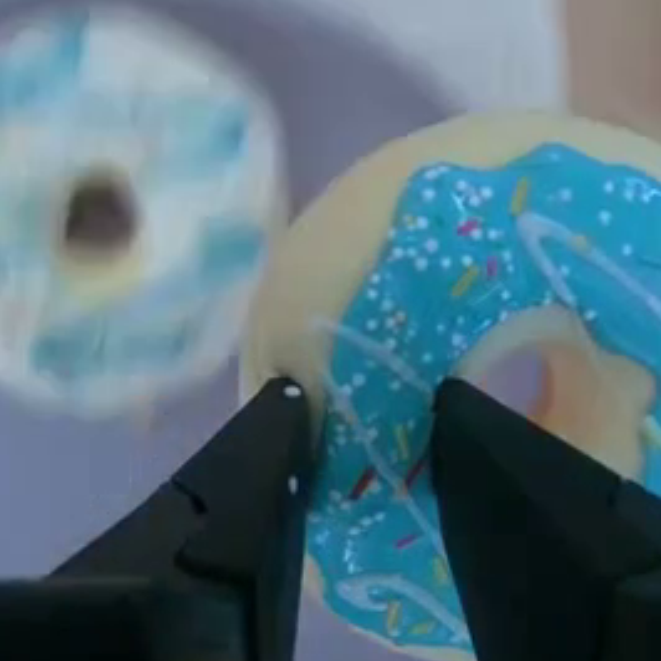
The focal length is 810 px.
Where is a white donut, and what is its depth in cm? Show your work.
Location: (93, 180)
Endpoints: (18, 395), (153, 18)
Size in pixels = sqrt((153 - 18)^2 + (395 - 18)^2) = 400 px
Real size: about 8.1 cm
Distance from the camera = focal length * real size / size in pixels = 810 * 8.1 / 400 = 16.4 cm
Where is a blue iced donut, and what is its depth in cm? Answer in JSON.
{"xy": [513, 217], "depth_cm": 10.0}
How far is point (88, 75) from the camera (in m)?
0.16
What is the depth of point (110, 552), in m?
0.06
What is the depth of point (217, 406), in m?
0.19
